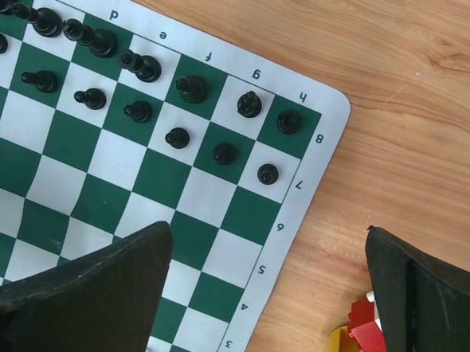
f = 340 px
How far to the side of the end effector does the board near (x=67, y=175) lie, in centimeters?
Left by 16 centimeters.
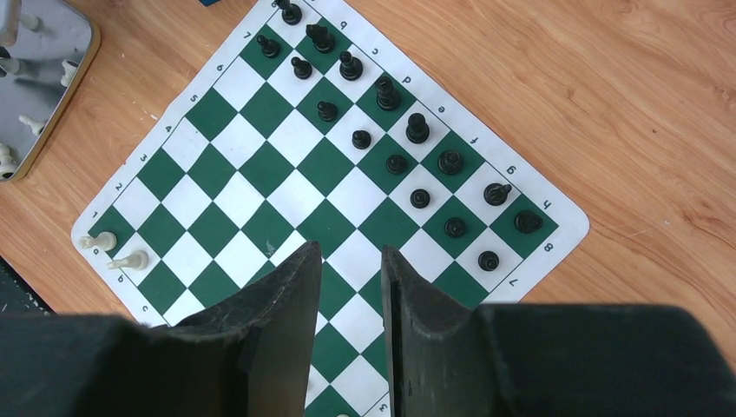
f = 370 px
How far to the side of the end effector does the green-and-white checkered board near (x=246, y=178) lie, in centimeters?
Left by 10 centimeters.
